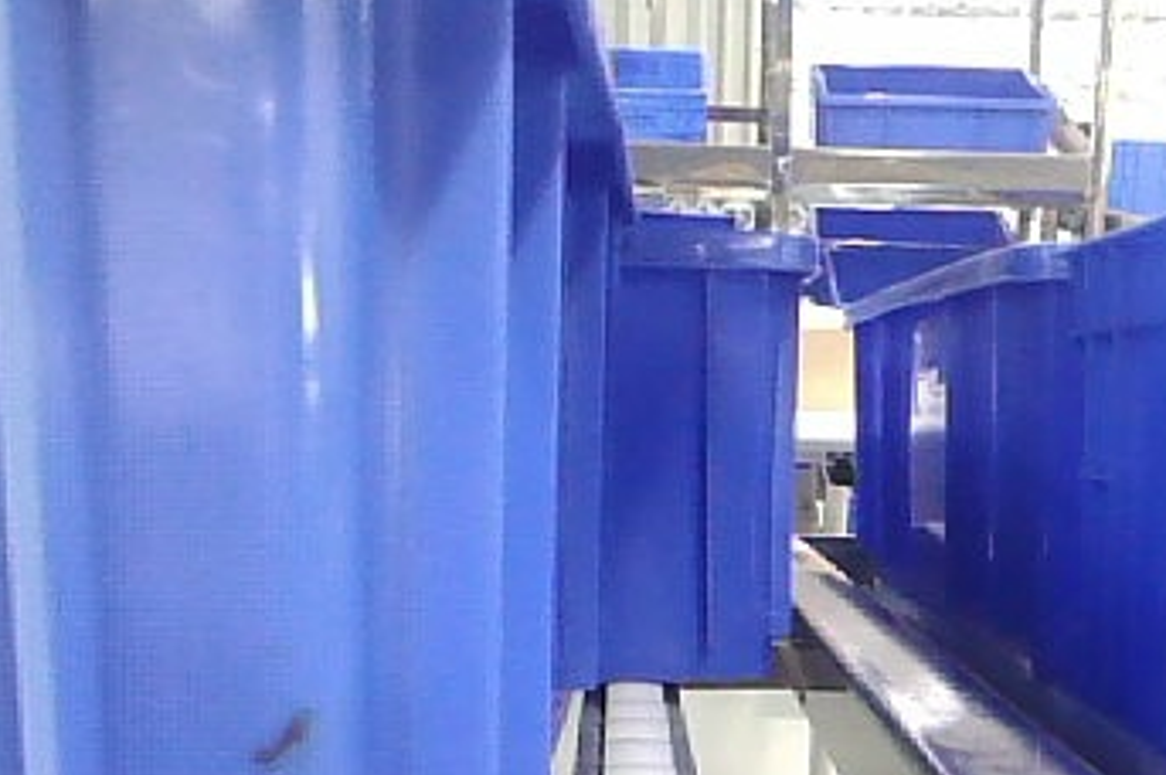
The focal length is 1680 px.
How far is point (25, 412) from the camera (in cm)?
16.7
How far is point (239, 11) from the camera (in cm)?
16.0
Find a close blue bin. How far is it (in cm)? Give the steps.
Pixel: (681, 593)
Edges: (667, 677), (701, 219)
Apparent size = √((701 - 667)² + (677 - 219)²) = 459 px
Physical size ≈ 17.7 cm
Depth = focal length × physical size / apparent size = 1680 × 17.7 / 459 = 64.8 cm
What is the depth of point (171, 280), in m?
0.154
